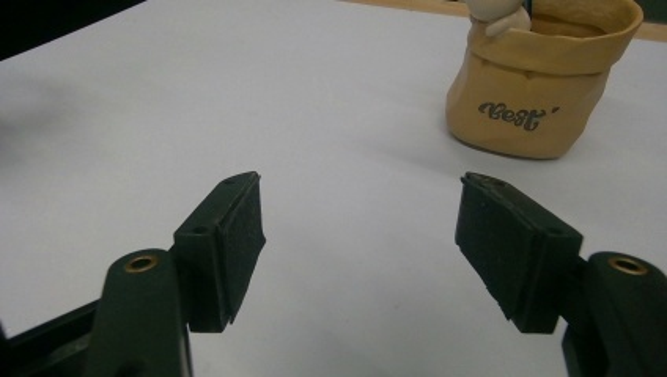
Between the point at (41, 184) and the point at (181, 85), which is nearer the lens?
The point at (41, 184)
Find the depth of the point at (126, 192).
23.3cm
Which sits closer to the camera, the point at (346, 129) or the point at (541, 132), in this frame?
The point at (541, 132)
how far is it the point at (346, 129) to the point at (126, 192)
16.0cm
